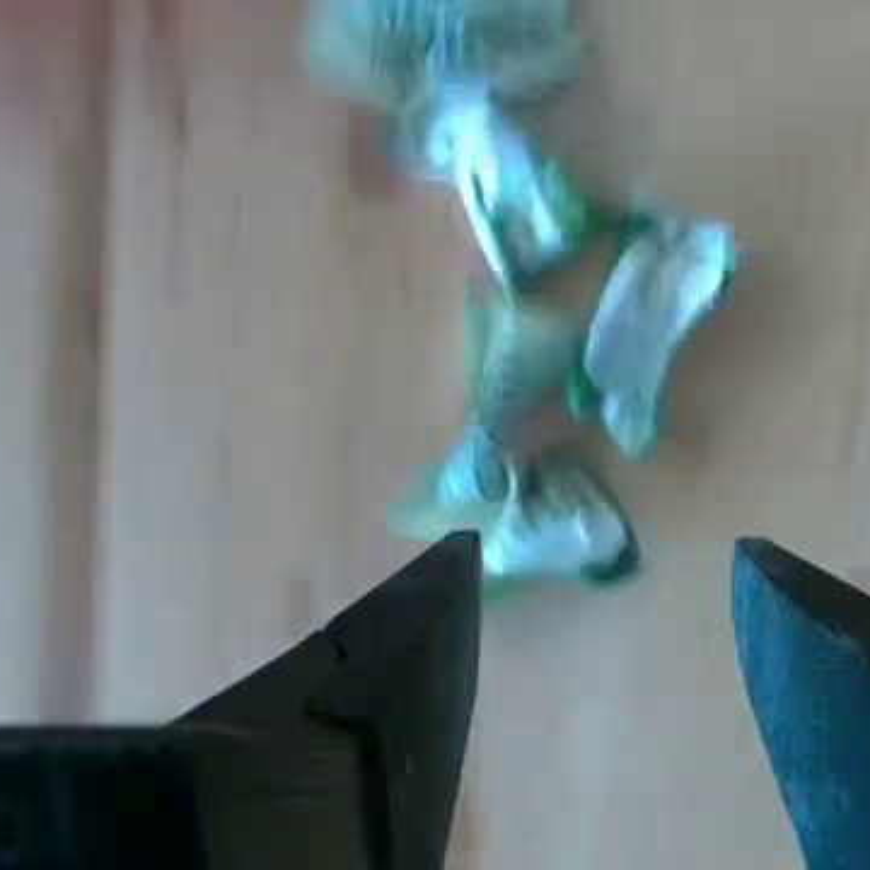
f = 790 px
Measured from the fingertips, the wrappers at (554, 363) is 0.07 metres away.
